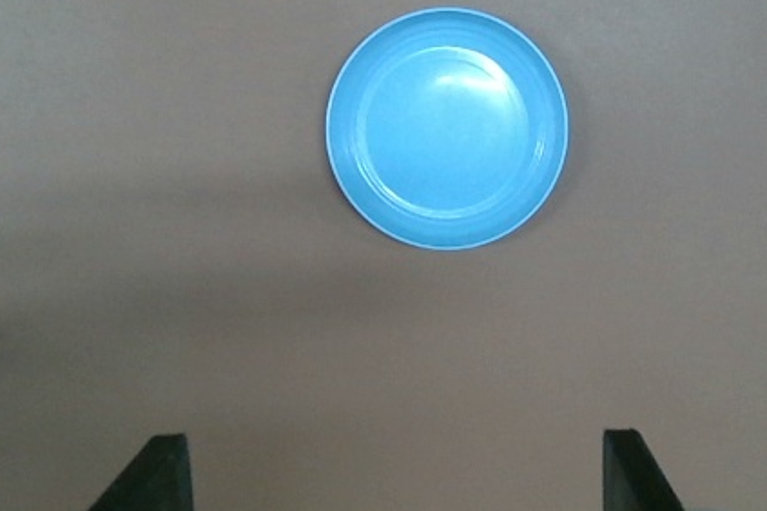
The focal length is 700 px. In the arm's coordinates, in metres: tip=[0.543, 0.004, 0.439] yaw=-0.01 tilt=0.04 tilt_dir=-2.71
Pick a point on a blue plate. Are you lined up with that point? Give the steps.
Blue plate: at (446, 106)
Where the gripper would land: (446, 187)
Gap right in the image ≈ 0.001 m
Gap up in the image ≈ 0.068 m
Image right, in the arm's axes = (cos(yaw), sin(yaw)) = (cos(-0.01), sin(-0.01)) = (1.000, -0.010)
Image up, in the arm's axes = (-sin(yaw), cos(yaw)) = (0.010, 1.000)
Move = gap right * image right + gap up * image up = 0.001 * (1.000, -0.010) + 0.068 * (0.010, 1.000) = (0.002, 0.068) m
New position = tip + move = (0.543, 0.004) + (0.002, 0.068) = (0.545, 0.072) m
Length of the move = sqrt(0.002^2 + 0.068^2) = 0.068 m
Lined up (within 0.02 m)? 0.068 >= 0.02, so no
